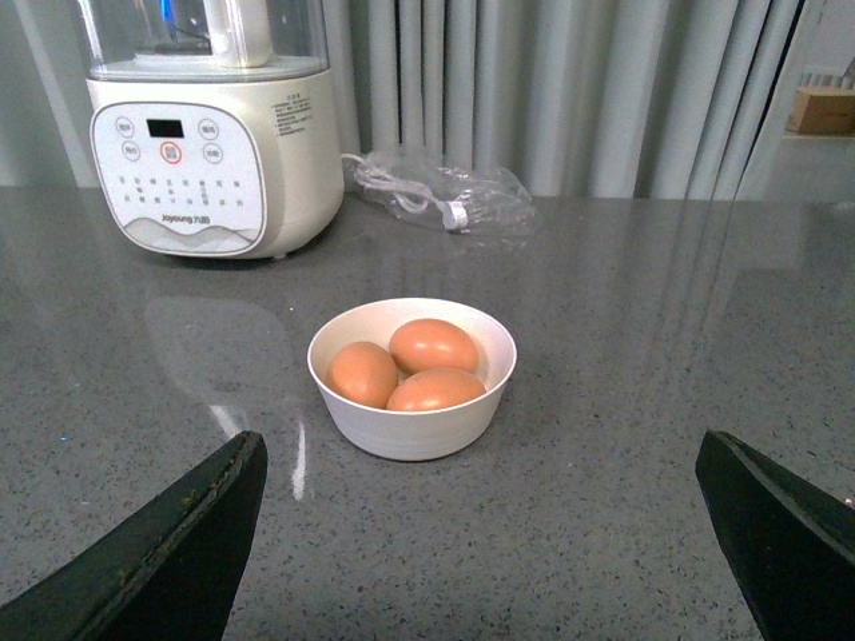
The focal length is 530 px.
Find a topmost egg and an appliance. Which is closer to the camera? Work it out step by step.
Topmost egg: at (425, 343), depth ≈ 32.8 cm
Appliance: at (218, 154), depth ≈ 43.7 cm
Depths: 32.8 < 43.7
Closer: topmost egg
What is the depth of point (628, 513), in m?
0.263
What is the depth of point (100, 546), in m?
0.069
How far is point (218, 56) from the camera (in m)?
0.447
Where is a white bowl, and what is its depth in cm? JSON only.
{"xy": [441, 433], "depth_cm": 27.2}
